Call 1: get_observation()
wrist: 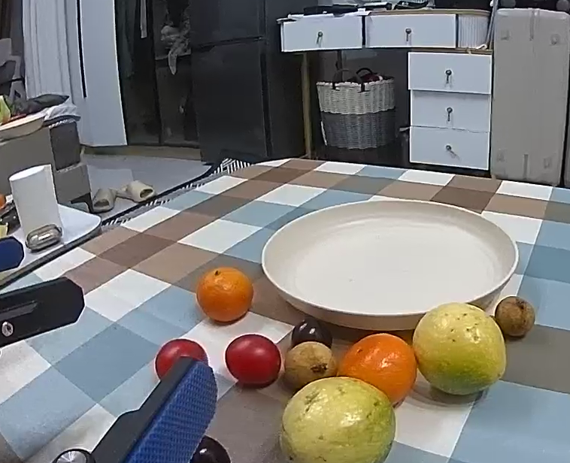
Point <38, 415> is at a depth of 22 cm.
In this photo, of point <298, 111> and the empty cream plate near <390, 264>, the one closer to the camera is the empty cream plate near <390, 264>.
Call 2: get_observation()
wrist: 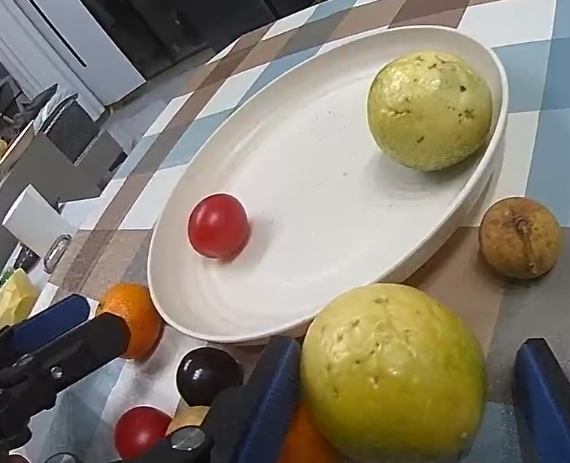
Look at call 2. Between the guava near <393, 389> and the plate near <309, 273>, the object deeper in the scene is the plate.
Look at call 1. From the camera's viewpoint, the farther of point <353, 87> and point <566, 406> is point <353, 87>.
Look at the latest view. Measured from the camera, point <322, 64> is 25 cm away.
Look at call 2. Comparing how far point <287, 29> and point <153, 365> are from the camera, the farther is point <287, 29>.
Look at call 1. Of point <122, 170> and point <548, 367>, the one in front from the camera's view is point <548, 367>.
